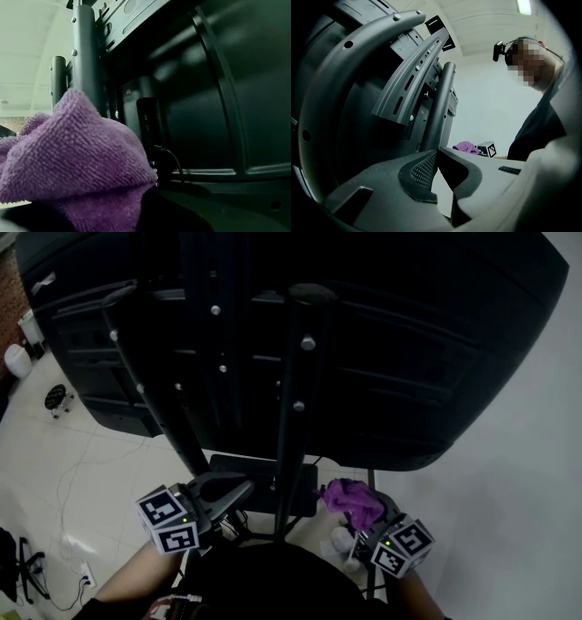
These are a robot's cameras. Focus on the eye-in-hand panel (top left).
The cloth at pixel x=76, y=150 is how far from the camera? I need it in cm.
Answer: The cloth at pixel x=76, y=150 sits about 6.4 centimetres away.
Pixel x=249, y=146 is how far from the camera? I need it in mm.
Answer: Looks like 173 millimetres.
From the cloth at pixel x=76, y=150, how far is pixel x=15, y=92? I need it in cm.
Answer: Approximately 434.3 centimetres.
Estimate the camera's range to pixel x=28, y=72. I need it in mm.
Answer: 2188 millimetres.
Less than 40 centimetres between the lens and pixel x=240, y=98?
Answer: yes
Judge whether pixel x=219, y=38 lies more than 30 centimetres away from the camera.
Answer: no
